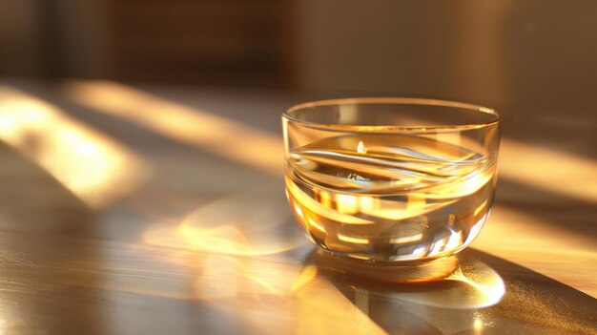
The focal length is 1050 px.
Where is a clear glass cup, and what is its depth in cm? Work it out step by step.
Position in the image: (391, 175)
Edge pixels: (286, 173), (496, 178)
Apparent span = √((496 − 286)² + (178 − 173)²) = 210 px
True span ≈ 8.6 cm
Depth = focal length × true span / apparent span = 1050 × 8.6 / 210 = 43.0 cm
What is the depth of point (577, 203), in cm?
53.3
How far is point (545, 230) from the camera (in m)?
0.493
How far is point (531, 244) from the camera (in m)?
0.476
